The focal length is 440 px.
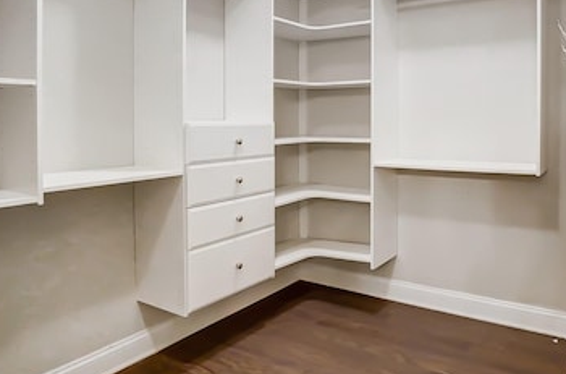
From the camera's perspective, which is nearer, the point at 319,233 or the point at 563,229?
the point at 563,229

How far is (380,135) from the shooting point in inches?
107

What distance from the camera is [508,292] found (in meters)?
2.61

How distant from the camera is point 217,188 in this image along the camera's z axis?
230 cm

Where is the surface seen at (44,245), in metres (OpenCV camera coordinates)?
(-0.98, 0.22, 2.07)

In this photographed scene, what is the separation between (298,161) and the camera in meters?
3.30

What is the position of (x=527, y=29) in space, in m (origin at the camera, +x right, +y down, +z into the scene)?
(1.44, -0.91, 2.33)

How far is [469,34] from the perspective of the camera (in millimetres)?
2548

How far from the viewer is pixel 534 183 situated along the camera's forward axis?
95.8 inches

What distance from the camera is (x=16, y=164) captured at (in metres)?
1.74

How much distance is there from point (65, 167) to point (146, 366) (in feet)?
3.43

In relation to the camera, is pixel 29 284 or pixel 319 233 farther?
pixel 319 233

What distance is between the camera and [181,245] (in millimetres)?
2193

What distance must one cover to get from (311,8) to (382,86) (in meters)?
0.95

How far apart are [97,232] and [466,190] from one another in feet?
6.78

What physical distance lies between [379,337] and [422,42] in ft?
5.97

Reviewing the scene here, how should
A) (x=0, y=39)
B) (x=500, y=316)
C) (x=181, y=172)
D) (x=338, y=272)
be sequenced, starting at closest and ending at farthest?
(x=0, y=39) → (x=181, y=172) → (x=500, y=316) → (x=338, y=272)

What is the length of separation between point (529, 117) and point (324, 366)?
5.79ft

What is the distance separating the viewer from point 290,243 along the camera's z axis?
3245mm

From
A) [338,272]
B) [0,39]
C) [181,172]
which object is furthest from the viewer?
[338,272]

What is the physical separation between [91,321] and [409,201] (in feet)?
6.28

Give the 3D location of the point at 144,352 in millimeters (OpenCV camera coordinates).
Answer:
(-671, 809, 2490)

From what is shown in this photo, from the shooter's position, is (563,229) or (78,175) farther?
(563,229)
